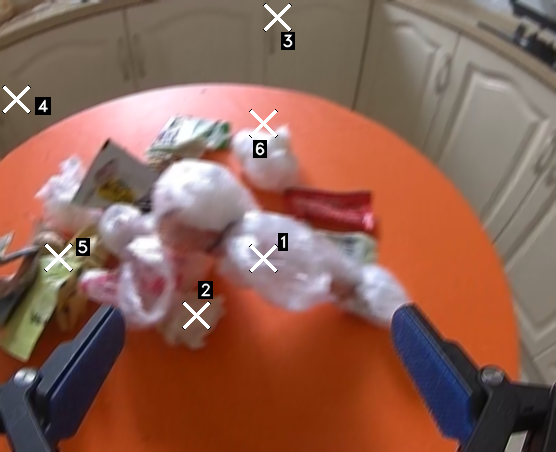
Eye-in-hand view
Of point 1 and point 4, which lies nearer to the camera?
point 1

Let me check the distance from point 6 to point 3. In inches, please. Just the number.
31.2

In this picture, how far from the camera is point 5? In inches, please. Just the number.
7.4

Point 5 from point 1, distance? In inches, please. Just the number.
5.9

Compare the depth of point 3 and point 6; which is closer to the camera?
point 6

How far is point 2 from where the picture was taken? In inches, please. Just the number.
7.5

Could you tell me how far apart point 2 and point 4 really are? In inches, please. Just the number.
39.5

